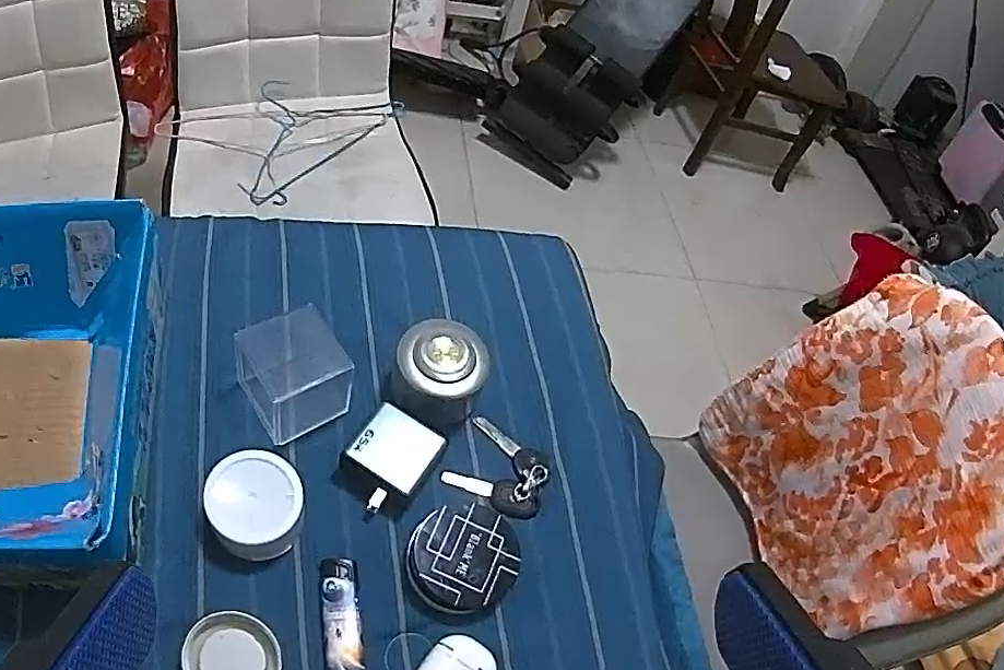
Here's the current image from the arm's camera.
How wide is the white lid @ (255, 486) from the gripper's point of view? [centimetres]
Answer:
Maybe 6.9 cm.
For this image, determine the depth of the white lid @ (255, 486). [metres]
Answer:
Roughly 0.447 m.
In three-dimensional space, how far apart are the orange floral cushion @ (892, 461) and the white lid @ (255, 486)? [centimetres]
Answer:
~67.7 cm
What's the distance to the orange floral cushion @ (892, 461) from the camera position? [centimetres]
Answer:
Approximately 63.9 cm.
